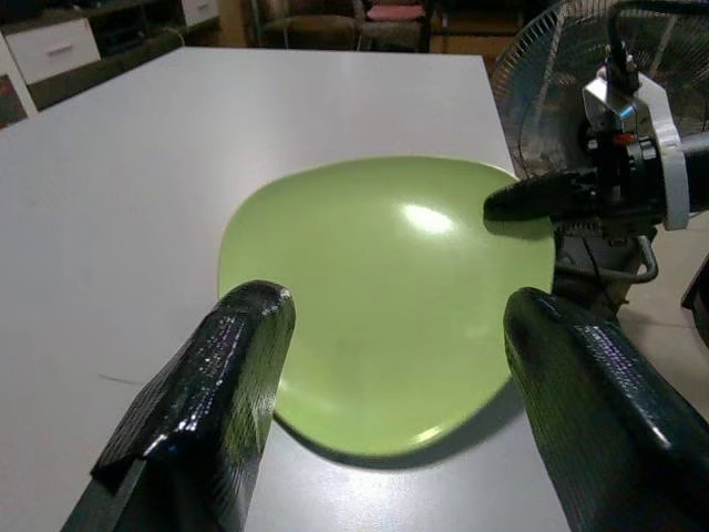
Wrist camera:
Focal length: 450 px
point (481, 142) camera depth: 55.2cm
3D distance between point (110, 231) and the plate at (378, 289): 27.0cm
farther of point (627, 394) and point (458, 354): point (458, 354)
farther one between point (329, 259) and point (110, 231): point (110, 231)
